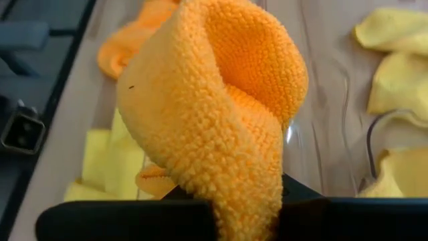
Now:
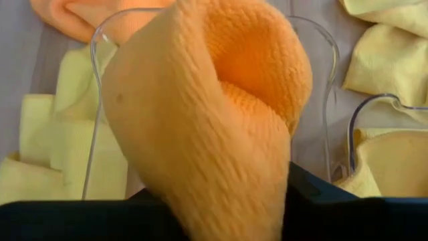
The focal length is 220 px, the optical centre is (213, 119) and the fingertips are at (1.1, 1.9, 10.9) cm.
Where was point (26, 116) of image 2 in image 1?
[88, 147]
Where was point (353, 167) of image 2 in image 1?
[375, 176]
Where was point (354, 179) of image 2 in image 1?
[376, 186]
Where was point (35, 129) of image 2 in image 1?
[94, 157]
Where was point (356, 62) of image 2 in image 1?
[377, 88]
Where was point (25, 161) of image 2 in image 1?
[85, 184]
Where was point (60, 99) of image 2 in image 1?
[115, 132]
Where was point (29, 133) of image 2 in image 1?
[90, 161]
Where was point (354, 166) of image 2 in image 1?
[376, 175]
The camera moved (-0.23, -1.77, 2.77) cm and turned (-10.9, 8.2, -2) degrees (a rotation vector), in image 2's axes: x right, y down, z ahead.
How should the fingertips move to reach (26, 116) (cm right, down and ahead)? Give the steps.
Match in image 1: (88, 147)
Lens distortion: small, but the parallax is too slight for a reliable depth
Depth by eye: about 22.2 cm
Right of the camera: about -19.2 cm
Down from the camera: about -0.3 cm
Offset = (right, down, depth) - fingertips = (-19.2, -0.3, 22.2) - (1.1, 1.9, 10.9) = (-20.3, -2.2, 11.3) cm
Would closing now pinch that exact spot? no
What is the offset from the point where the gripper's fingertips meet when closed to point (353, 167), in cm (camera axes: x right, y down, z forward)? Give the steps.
Match in image 1: (375, 176)
Lens distortion: small
Corrected for the turn = (375, 176) rotated by (10.9, -8.2, 2) degrees = (326, 134)
Shift in y = 134 - 167 = -33 px
Pixels from centre = 134 - 119 = 15 px
Depth = (focal length * move down - pixels from centre * move ahead) / shift = (220 * (-1.77) - 15 * 2.77) / (-33) = (-389.4 - 41.55) / (-33) = -430.95 / (-33) = 13.1 cm
Right of the camera = (x - centre x) * depth / focal length = (353 - 213) * 13.1 / 220 = 8.3 cm
Down from the camera = (y - centre y) * depth / focal length = (167 - 119) * 13.1 / 220 = 2.9 cm
Offset = (right, down, depth) - fingertips = (8.3, 2.9, 13.1) - (1.1, 1.9, 10.9) = (7.2, 1.0, 2.2) cm
Would closing now pinch that exact spot? no
